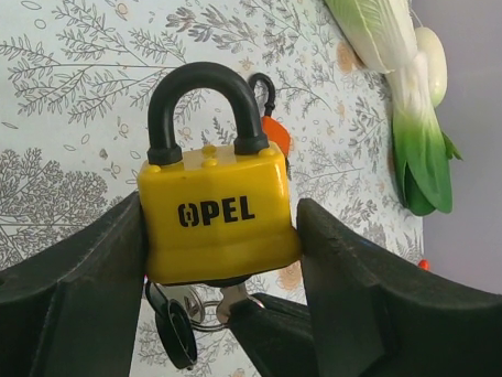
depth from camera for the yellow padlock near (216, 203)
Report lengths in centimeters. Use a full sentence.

From the viewpoint of this photo, the yellow padlock near (216, 203) is 12 centimeters away.

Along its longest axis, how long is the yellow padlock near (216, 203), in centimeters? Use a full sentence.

The real-world length of the yellow padlock near (216, 203) comes to approximately 6 centimeters.

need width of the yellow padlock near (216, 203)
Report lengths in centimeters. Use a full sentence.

From the image, the width of the yellow padlock near (216, 203) is estimated at 4 centimeters.

